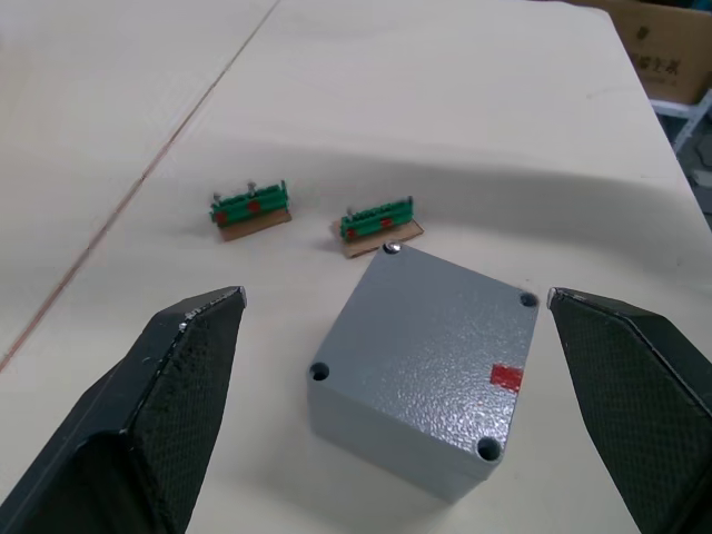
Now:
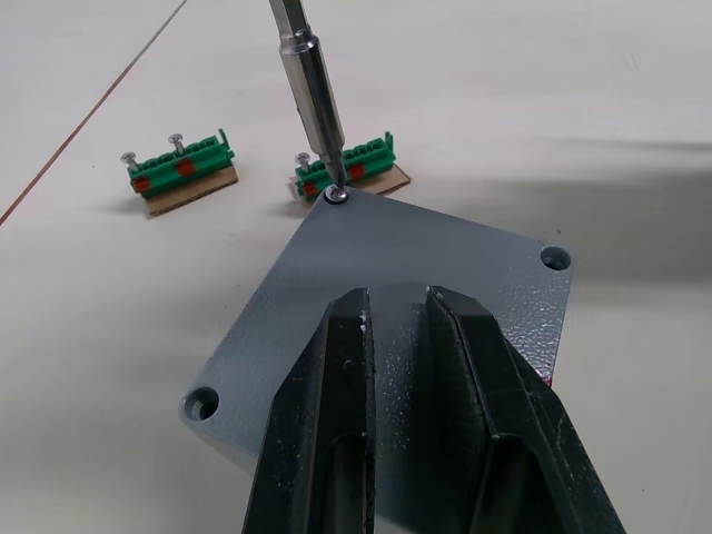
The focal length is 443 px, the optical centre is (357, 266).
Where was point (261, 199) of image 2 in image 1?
[309, 236]
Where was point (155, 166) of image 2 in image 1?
[231, 204]
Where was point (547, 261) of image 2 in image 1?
[523, 302]
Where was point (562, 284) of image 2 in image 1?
[531, 316]
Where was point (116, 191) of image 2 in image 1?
[194, 218]
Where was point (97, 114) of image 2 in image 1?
[169, 151]
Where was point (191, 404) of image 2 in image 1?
[308, 372]
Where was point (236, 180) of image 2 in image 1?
[289, 219]
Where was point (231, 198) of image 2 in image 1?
[285, 233]
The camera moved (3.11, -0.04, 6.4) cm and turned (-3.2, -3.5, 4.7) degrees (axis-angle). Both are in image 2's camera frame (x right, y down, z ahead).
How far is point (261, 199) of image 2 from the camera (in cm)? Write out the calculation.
In image 1: (309, 236)
Lens distortion: small
With the camera's turn undone = (309, 236) rotated by (3.2, 3.5, -4.7) degrees = (333, 214)
Disparity in x = 333 − 261 = 72 px
Pixels from centre = 333 − 357 = -24 px
Depth = (focal length × move right − pixels from centre × move ahead) ÷ disparity = (443 × 3.11 − (-24) × 6.4) ÷ 72 = (1377.73 − (-153.6)) ÷ 72 = 1531.33 ÷ 72 = 21.3 cm
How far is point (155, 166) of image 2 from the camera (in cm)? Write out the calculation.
In image 1: (231, 204)
Lens distortion: small
With the camera's turn undone = (231, 204) rotated by (3.2, 3.5, -4.7) degrees = (253, 189)
Disparity in x = 253 − 155 = 98 px
Pixels from centre = 253 − 357 = -104 px
Depth = (focal length × move right − pixels from centre × move ahead) ÷ disparity = (443 × 3.11 − (-104) × 6.4) ÷ 98 = (1377.73 − (-665.6)) ÷ 98 = 2043.33 ÷ 98 = 20.9 cm
